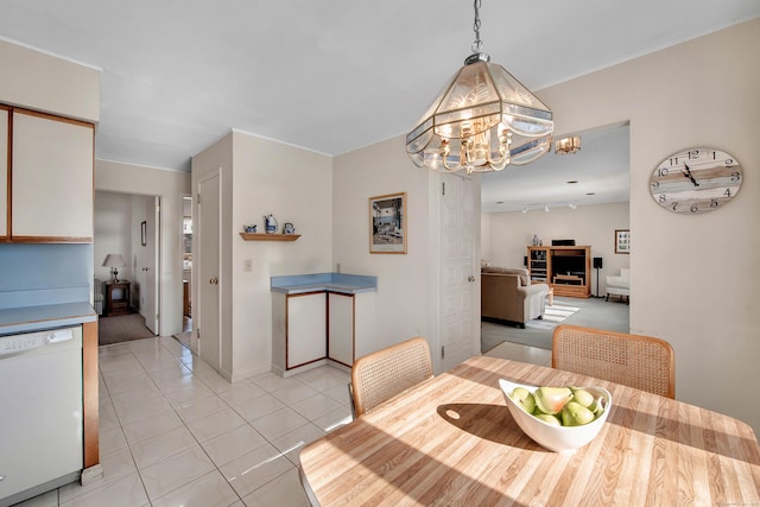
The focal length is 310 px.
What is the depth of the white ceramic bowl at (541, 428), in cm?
85.5
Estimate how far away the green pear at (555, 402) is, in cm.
92.9
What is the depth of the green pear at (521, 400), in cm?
97.3
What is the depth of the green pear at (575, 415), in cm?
86.4
